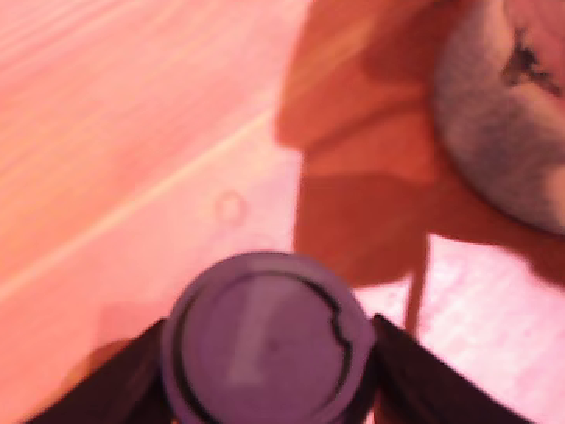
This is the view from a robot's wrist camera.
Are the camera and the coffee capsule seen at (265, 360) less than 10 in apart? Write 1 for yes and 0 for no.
1
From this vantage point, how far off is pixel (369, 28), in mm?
About 222 mm.
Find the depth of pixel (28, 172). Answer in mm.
Looks like 195 mm.
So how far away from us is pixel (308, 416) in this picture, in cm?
About 11.9 cm from the camera.
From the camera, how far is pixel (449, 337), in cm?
It's about 19.8 cm away.
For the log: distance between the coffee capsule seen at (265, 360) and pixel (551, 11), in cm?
My estimate is 9.9 cm.
